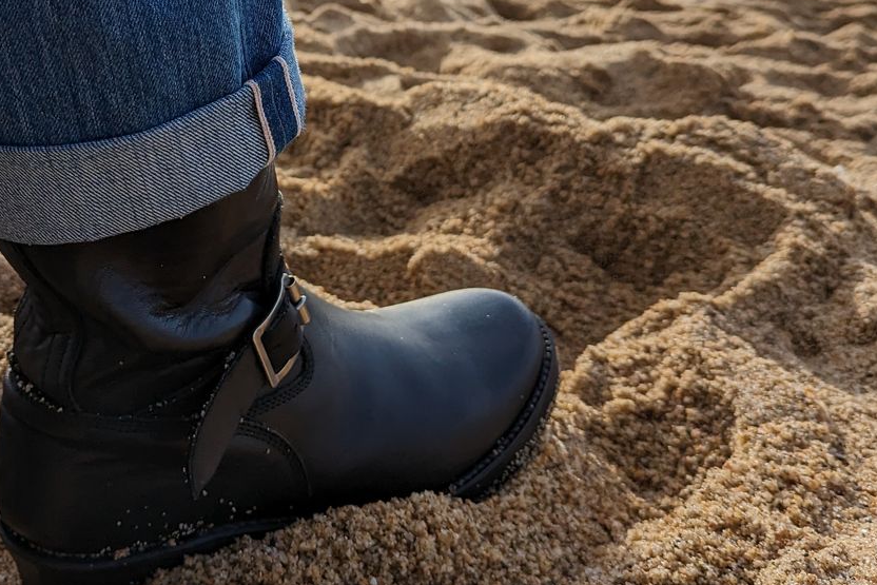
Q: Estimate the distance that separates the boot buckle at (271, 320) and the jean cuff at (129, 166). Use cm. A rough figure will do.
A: 15cm
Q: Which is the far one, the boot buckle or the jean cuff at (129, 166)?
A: the boot buckle
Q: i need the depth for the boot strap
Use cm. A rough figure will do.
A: 62cm
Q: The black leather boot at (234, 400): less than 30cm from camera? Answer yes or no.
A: no
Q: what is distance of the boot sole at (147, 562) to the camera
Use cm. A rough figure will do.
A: 63cm
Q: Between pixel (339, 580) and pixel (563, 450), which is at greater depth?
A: pixel (563, 450)
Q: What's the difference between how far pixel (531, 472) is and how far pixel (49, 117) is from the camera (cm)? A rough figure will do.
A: 21cm
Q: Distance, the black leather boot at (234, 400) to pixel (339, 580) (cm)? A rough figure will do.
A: 11cm
